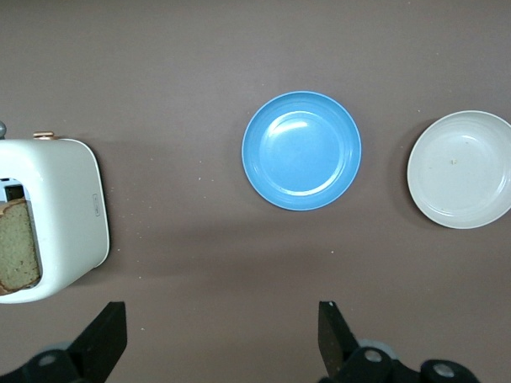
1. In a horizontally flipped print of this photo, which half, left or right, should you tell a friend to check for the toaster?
Right.
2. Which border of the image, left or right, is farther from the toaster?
Right.
